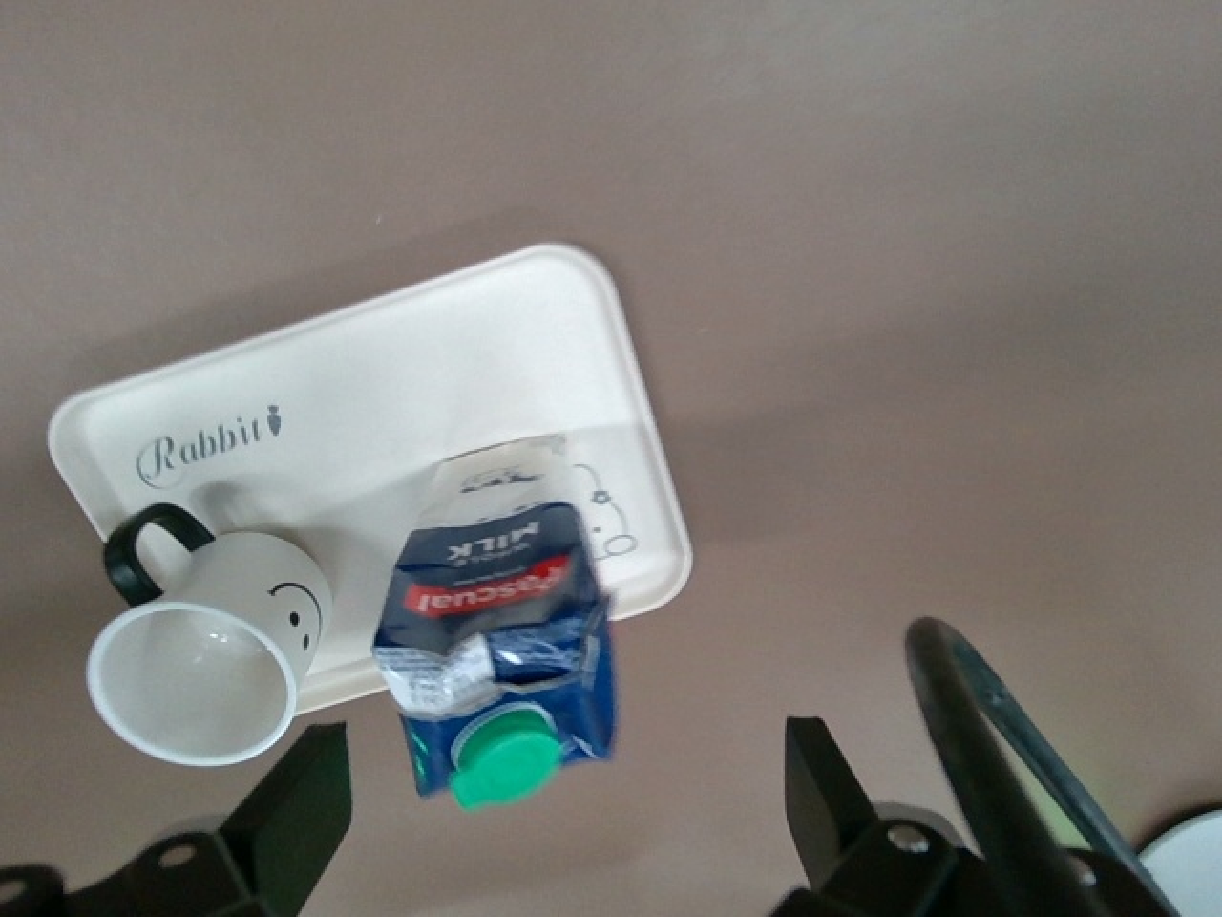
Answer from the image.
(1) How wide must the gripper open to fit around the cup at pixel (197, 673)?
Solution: About 0.085 metres, judging by the image.
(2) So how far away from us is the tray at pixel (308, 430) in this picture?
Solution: Maybe 0.396 metres.
